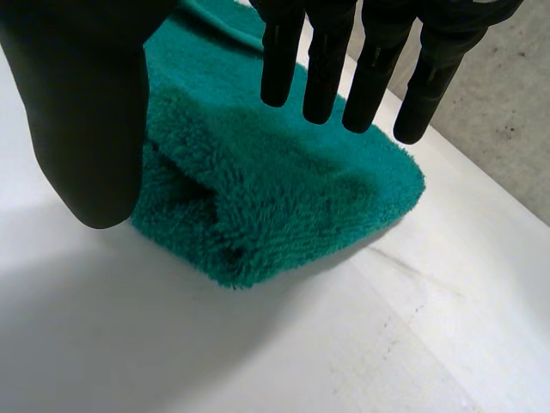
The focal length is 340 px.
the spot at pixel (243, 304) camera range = 5.0 inches
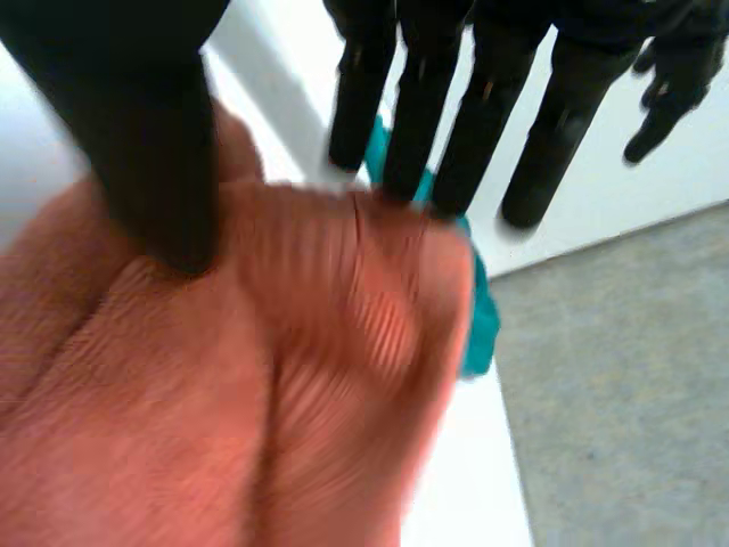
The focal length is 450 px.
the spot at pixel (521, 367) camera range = 29.0 inches
